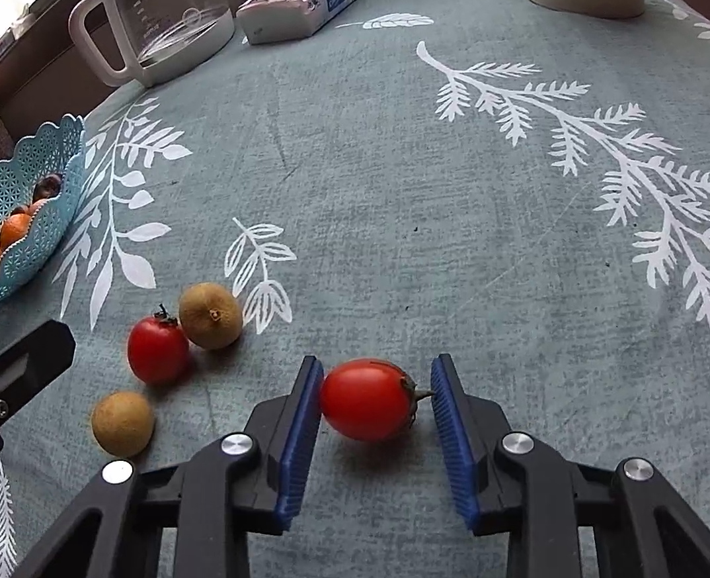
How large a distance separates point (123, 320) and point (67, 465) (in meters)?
0.086

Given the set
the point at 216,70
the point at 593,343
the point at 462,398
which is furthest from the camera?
the point at 216,70

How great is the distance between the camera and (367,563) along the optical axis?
0.100 metres

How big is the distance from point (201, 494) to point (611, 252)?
6.10 inches

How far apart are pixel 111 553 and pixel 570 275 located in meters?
0.157

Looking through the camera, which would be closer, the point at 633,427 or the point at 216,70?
the point at 633,427

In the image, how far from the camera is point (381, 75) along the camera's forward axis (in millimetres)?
254

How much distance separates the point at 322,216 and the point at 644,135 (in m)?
0.172

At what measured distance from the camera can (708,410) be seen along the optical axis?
9.0 centimetres

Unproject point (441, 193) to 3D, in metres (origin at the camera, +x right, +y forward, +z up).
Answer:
(0.039, 0.177, 0.043)

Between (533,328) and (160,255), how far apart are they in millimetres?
196

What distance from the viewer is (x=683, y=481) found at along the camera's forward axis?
83 mm

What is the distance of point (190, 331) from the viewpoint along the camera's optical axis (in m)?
0.156

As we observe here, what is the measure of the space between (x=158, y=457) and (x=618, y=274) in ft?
0.625

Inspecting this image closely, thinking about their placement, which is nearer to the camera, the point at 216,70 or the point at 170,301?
the point at 170,301

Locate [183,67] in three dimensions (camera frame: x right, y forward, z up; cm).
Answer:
(-21.7, 41.8, 26.9)

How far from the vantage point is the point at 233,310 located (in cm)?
15.9

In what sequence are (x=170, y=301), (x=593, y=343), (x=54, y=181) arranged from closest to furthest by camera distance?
(x=593, y=343) < (x=170, y=301) < (x=54, y=181)

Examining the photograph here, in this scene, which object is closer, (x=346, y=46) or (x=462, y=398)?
(x=462, y=398)

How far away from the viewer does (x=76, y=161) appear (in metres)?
0.246

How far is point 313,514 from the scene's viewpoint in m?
0.113

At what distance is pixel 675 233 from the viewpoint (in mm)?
128

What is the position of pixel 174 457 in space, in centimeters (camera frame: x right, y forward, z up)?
(-7.0, 13.7, -6.6)
